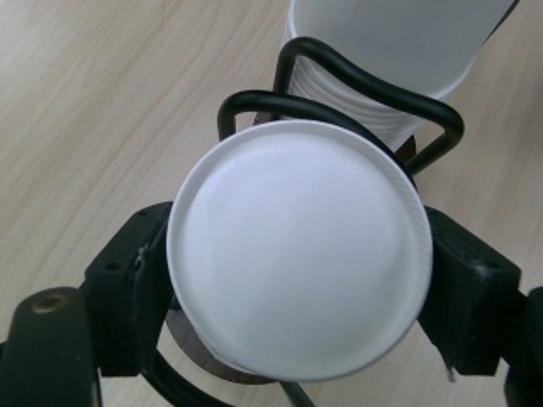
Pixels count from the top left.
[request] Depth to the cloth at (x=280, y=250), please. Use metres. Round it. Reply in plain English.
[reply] I don't see the cloth anywhere in the frame.
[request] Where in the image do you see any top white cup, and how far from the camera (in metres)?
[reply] (x=299, y=250), 0.08 m
